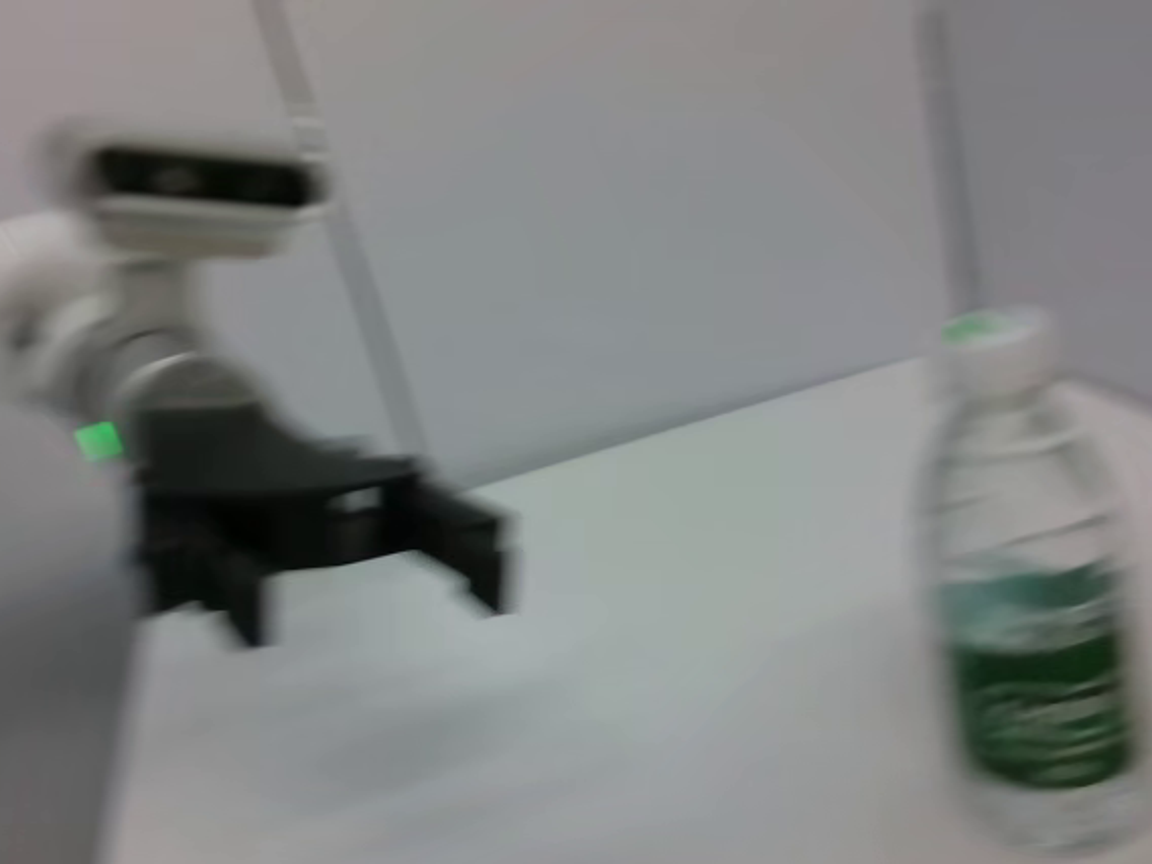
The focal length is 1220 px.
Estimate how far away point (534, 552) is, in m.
0.726
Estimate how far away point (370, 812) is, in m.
0.523
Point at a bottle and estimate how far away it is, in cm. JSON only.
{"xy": [1027, 552], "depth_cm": 37.2}
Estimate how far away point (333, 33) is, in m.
0.727
